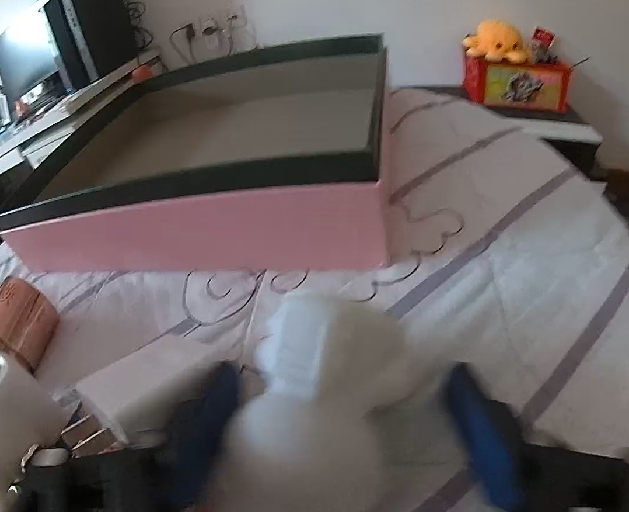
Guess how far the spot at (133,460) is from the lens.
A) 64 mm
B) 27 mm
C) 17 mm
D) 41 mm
A)
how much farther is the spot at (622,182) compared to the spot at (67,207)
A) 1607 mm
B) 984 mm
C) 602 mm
B)
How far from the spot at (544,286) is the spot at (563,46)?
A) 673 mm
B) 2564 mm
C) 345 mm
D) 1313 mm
D)
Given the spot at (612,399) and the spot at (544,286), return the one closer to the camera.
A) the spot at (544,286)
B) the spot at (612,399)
B)
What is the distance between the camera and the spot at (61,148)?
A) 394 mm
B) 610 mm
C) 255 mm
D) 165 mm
C)
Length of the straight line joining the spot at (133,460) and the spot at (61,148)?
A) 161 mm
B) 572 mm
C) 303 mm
C)
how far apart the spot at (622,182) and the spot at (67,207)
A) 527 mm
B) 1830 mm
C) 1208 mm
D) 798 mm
B)
